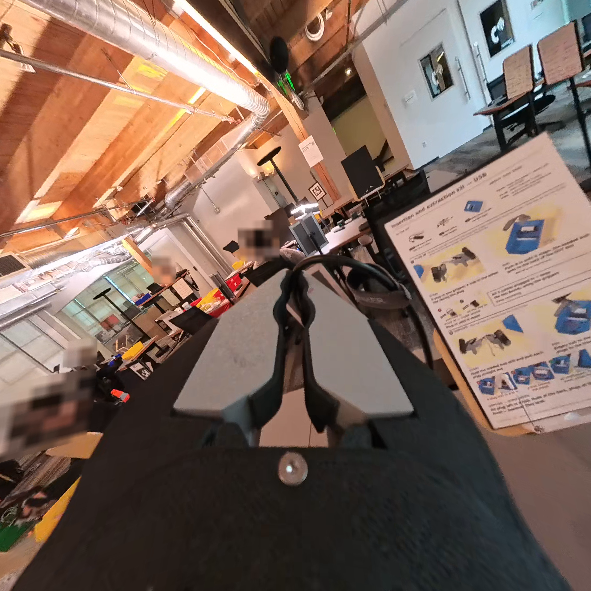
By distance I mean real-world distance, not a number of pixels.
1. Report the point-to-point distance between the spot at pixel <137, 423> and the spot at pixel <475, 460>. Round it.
8 cm
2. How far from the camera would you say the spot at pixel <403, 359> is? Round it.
8 cm
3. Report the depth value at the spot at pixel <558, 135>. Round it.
327 cm
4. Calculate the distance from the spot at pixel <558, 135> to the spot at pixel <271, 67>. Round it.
411 cm
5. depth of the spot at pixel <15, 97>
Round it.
233 cm
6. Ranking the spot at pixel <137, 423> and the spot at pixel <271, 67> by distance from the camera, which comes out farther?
The spot at pixel <271, 67>
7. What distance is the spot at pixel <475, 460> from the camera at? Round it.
5 cm
